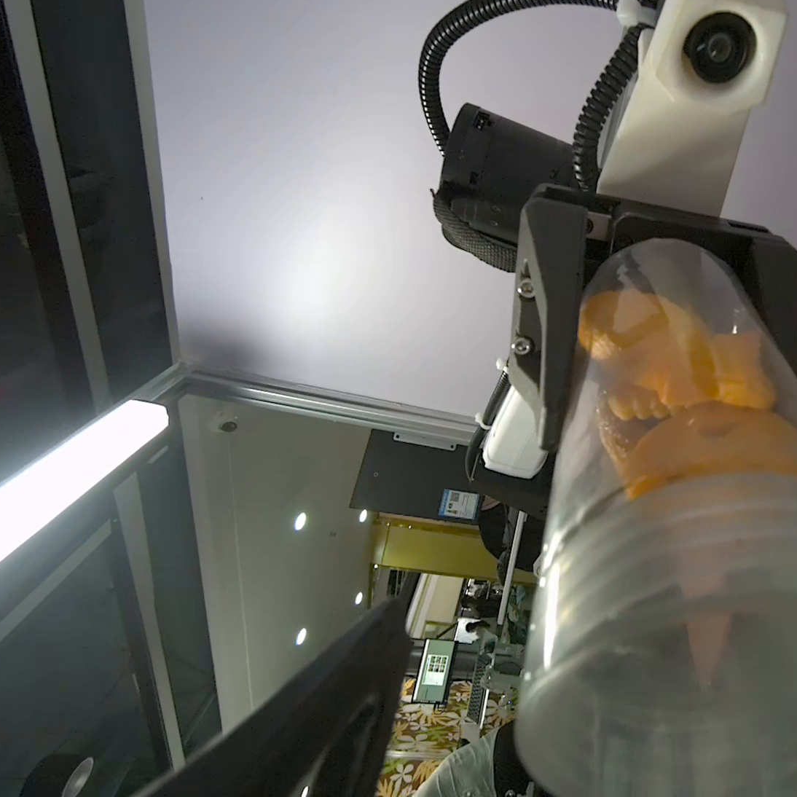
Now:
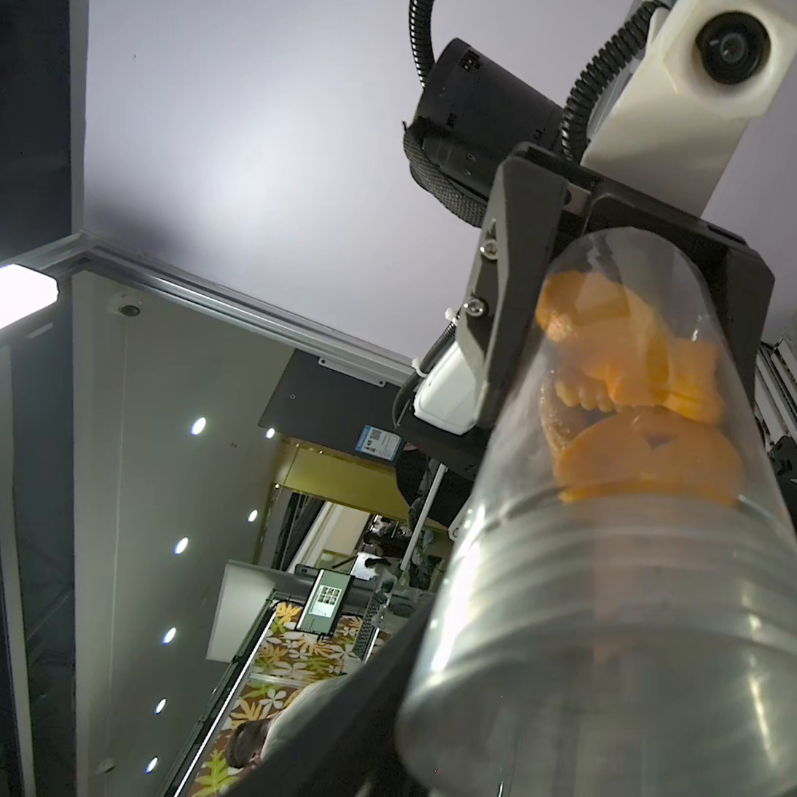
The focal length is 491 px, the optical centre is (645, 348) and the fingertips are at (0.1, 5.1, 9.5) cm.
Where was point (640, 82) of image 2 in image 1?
[639, 102]
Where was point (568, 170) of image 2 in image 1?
[586, 200]
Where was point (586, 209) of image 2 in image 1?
[609, 232]
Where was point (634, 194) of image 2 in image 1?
[652, 208]
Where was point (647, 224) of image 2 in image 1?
[669, 233]
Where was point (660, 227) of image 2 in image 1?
[682, 233]
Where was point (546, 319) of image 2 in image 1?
[589, 340]
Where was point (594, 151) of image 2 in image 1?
[607, 177]
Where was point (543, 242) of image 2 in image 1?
[574, 269]
